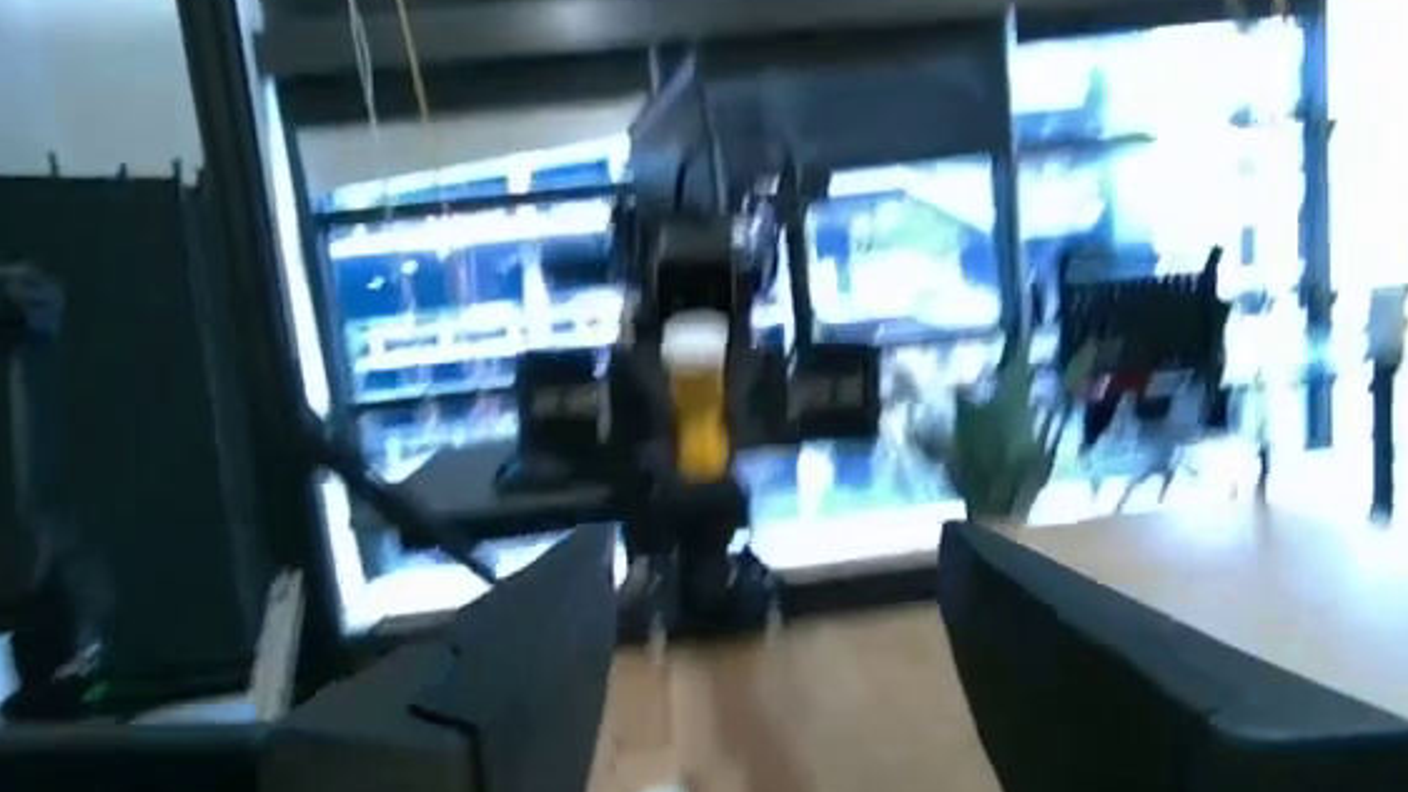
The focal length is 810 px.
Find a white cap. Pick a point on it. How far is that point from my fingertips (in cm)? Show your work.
Where the fingertips would meet: at (792, 554), depth: about 10.9 cm
White cap: at (700, 327), depth: about 42.7 cm
Ahead = object depth - fingertip depth = 42.7 - 10.9 = 31.8 cm
Right of the fingertips: about -1.8 cm
Down from the fingertips: about -6.6 cm
Straight-line distance = sqrt(ahead^2 + right^2 + down^2) = sqrt(31.8^2 + (-1.8)^2 + (-6.6)^2) = 32.5 cm
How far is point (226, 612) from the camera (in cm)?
75.4
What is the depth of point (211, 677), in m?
0.728
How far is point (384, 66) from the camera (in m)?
2.975
